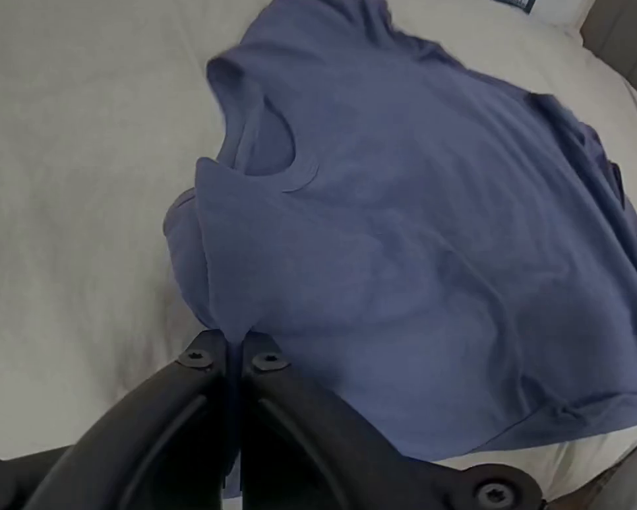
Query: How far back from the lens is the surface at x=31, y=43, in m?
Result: From the lens, the surface at x=31, y=43 is about 0.254 m away.
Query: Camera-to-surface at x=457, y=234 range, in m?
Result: The camera sees the surface at x=457, y=234 at a depth of 0.286 m.
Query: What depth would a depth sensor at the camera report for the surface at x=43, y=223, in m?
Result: In this image, the depth of the surface at x=43, y=223 is roughly 0.189 m.
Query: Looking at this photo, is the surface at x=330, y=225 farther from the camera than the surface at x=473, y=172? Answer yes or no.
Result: No.
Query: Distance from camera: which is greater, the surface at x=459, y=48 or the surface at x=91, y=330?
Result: In this photo, of the surface at x=459, y=48 and the surface at x=91, y=330, the more distant one is the surface at x=459, y=48.
